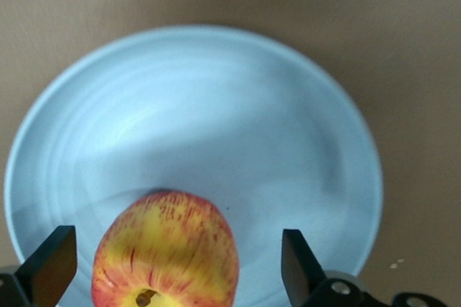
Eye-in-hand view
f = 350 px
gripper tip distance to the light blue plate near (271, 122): 8.2 centimeters
